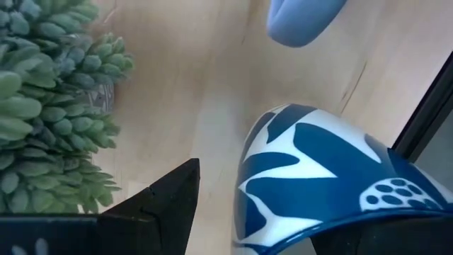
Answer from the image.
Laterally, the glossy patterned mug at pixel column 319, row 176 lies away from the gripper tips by 1.8 centimeters to the right.
